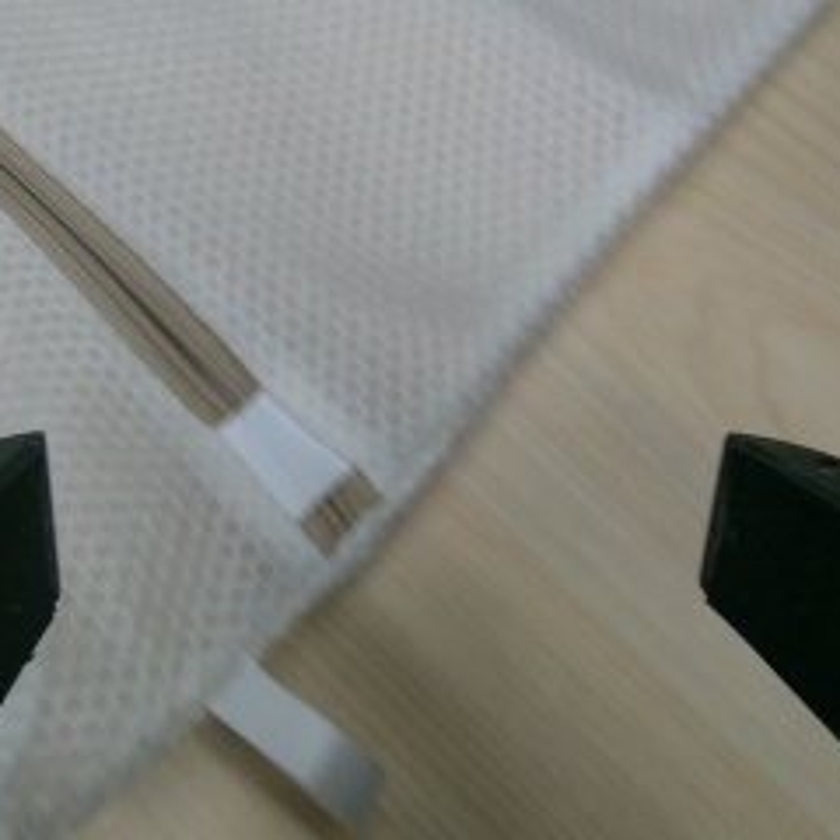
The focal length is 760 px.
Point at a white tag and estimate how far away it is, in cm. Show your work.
Pixel: (295, 740)
Edge pixels: (279, 768), (324, 715)
Size in the image = √((324 - 279)² + (768 - 715)²) = 70 px
Actual size ≈ 1.2 cm
Depth = focal length · actual size / size in the image = 760 · 1.2 / 70 = 13.0 cm
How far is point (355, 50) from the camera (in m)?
0.171
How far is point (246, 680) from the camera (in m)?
0.138
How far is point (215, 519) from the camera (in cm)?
14.5
